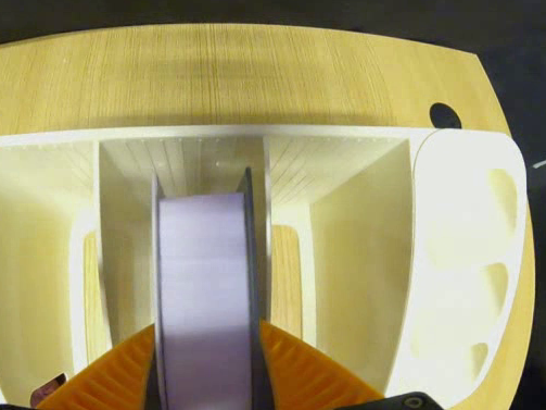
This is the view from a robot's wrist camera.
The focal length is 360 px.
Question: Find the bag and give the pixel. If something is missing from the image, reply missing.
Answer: missing

Question: Locate a light wooden table with one point. If something is missing from the image, reply missing.
Answer: 172,74

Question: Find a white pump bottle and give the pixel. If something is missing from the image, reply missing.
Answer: missing

